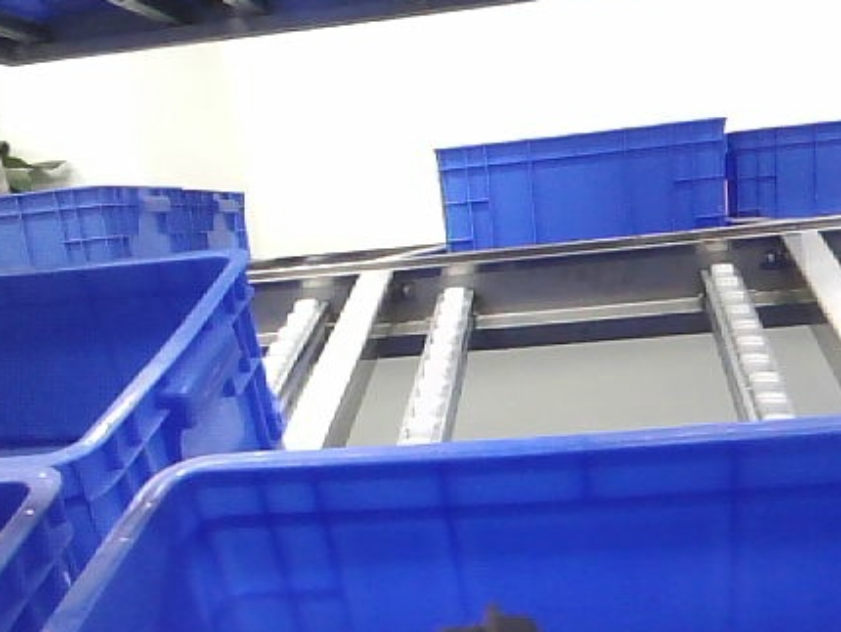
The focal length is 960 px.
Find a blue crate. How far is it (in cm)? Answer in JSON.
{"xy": [632, 180], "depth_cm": 145.9}
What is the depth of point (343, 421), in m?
0.88
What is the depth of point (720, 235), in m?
1.10
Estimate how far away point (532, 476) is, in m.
0.47
